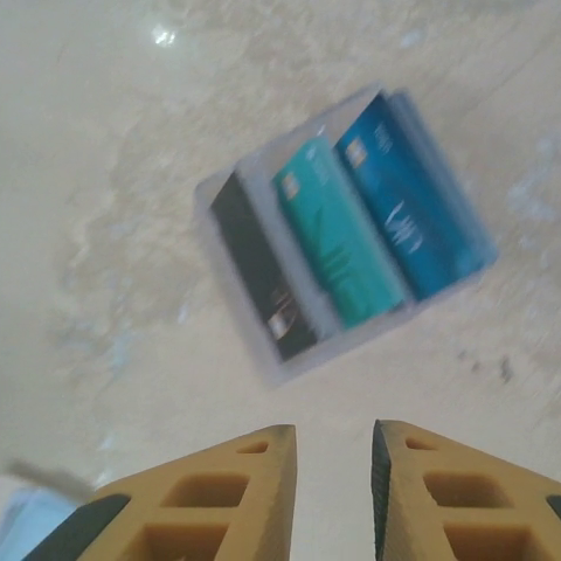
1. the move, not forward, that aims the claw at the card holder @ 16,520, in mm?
left: 167 mm, down: 147 mm
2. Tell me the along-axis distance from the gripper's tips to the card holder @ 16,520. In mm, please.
84 mm
